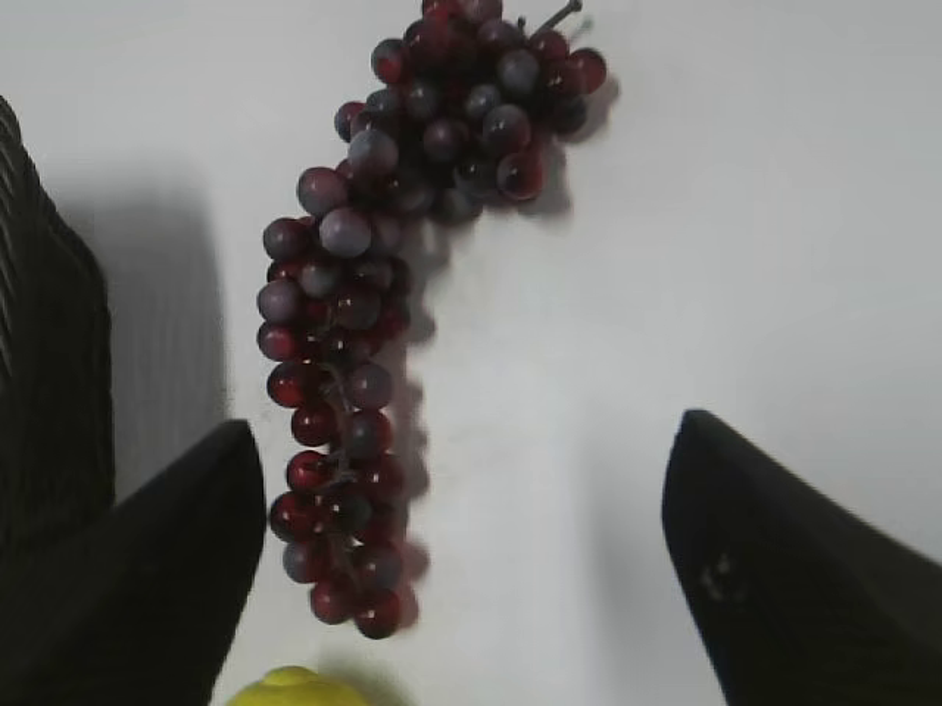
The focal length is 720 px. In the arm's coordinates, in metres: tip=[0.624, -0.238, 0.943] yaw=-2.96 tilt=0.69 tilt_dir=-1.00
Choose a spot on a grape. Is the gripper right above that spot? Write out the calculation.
Grape: at (345, 231)
Spot straight below the gripper: (581, 474)
Error right in the picture ≈ -0.069 m
Error up in the picture ≈ 0.081 m
Picture right, in the arm's axes = (cos(yaw), sin(yaw)) = (cos(-2.96), sin(-2.96)) = (-0.984, -0.181)
Picture up, in the arm's axes = (-sin(yaw), cos(yaw)) = (0.181, -0.984)
Move = error right × picture right + error up × picture up = -0.069 × (-0.984, -0.181) + 0.081 × (0.181, -0.984) = (0.083, -0.067) m
Goal = tip + move = (0.624, -0.238) + (0.083, -0.067) = (0.707, -0.305) m
Distance to move = √(0.083² + (-0.067)²) = 0.107 m
Lined up (within 0.02 m)? 0.107 ≥ 0.02, so no
